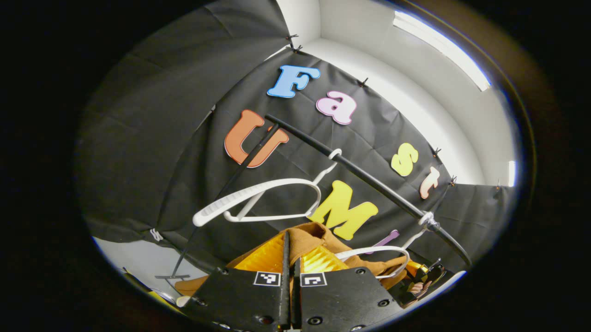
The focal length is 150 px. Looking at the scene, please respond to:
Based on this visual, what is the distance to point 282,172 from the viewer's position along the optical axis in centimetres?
67.1

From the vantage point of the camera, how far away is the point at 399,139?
67.0 centimetres

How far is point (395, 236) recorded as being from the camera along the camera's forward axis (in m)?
0.643

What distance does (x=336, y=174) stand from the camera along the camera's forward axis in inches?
25.86

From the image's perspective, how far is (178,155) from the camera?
62.0 centimetres

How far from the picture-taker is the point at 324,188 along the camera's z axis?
657 mm

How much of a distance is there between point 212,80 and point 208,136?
33.8cm

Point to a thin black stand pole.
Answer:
(217, 198)

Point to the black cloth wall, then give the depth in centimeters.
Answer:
(175, 115), 48.1 centimeters

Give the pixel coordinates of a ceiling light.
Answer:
[443,46]

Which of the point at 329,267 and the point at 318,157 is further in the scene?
the point at 318,157

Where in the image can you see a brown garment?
[310,234]

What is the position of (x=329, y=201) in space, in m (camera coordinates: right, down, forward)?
(0.164, 0.171, 0.647)

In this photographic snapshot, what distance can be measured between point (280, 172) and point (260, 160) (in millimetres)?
112

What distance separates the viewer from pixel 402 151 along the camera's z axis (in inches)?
25.96

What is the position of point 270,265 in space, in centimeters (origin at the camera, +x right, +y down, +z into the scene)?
(-1.5, 7.3, 7.7)

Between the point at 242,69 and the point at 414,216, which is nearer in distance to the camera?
the point at 414,216

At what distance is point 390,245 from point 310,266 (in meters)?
0.931

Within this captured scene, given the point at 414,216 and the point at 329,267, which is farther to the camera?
the point at 414,216

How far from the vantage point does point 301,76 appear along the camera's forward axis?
701 mm

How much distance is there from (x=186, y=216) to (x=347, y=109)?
1200 mm

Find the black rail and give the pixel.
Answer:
(370, 182)

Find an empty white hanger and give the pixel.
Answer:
(258, 201)
